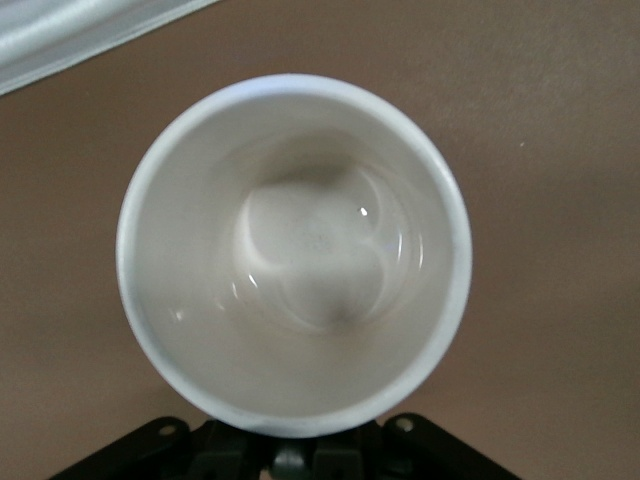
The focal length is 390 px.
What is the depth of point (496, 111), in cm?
17.0
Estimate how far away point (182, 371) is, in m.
0.111
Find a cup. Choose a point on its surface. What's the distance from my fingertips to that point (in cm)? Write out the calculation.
Where the fingertips would meet: at (296, 382), depth ≈ 16.4 cm
Cup: at (294, 242), depth ≈ 17.0 cm
Forward = object depth - fingertip depth = 17.0 - 16.4 = 0.6 cm
Right of the fingertips ≈ -0.1 cm
Down from the fingertips ≈ -5.9 cm
Distance = √(forward² + right² + down²) = √(0.6² + (-0.1)² + (-5.9)²) = 5.9 cm
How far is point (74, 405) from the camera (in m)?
0.203
